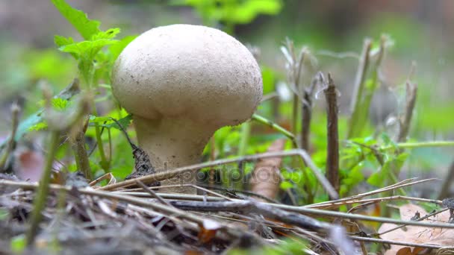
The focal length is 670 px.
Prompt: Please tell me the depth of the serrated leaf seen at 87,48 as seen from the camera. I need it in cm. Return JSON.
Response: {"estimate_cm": 34.7}

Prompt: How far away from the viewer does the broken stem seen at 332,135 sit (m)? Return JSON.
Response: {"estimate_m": 0.390}

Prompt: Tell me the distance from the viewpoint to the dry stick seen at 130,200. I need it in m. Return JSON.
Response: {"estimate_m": 0.295}

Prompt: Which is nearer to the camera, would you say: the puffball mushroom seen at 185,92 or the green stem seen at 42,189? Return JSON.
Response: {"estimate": "green stem"}

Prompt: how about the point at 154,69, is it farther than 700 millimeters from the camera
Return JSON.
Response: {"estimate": false}

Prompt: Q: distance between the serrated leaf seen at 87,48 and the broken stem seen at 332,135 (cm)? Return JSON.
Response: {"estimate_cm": 14.8}

